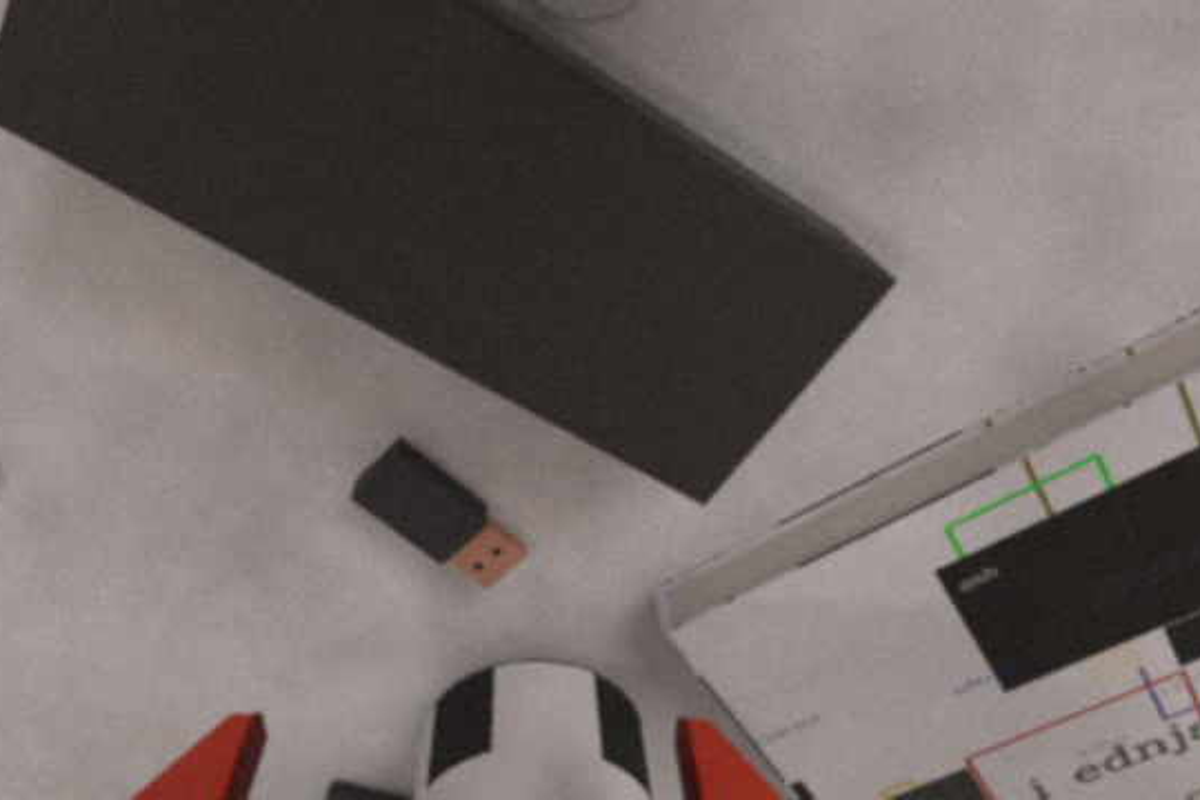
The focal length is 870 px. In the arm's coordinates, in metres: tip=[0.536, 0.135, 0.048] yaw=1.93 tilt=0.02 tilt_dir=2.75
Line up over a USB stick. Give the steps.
USB stick: pixel (436, 514)
Spot straight below the gripper: (481, 547)
Offset right in the picture ≈ -0.009 m
Offset up in the picture ≈ 0.009 m
Picture right, in the arm's axes = (cos(yaw), sin(yaw)) = (cos(1.93), sin(1.93)) = (-0.352, 0.936)
Picture up, in the arm's axes = (-sin(yaw), cos(yaw)) = (-0.936, -0.352)
Move = offset right × picture right + offset up × picture up = -0.009 × (-0.352, 0.936) + 0.009 × (-0.936, -0.352) = (-0.005, -0.012) m
Target = tip + move = (0.536, 0.135) + (-0.005, -0.012) = (0.531, 0.123) m
Length of the move = √((-0.005)² + (-0.012)²) = 0.013 m
Lined up to begin with (within 0.02 m)? 0.013 < 0.02, so yes
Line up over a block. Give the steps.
Block: pixel (458, 203)
Spot straight below the gripper: (481, 547)
Offset right in the picture ≈ -0.001 m
Offset up in the picture ≈ 0.078 m
Picture right, in the arm's axes = (cos(yaw), sin(yaw)) = (cos(1.93), sin(1.93)) = (-0.352, 0.936)
Picture up, in the arm's axes = (-sin(yaw), cos(yaw)) = (-0.936, -0.352)
Move = offset right × picture right + offset up × picture up = -0.001 × (-0.352, 0.936) + 0.078 × (-0.936, -0.352) = (-0.073, -0.028) m
Target = tip + move = (0.536, 0.135) + (-0.073, -0.028) = (0.463, 0.107) m
Length of the move = √((-0.073)² + (-0.028)²) = 0.078 m
Lined up to begin with (within 0.02 m)? 0.078 ≥ 0.02, so no
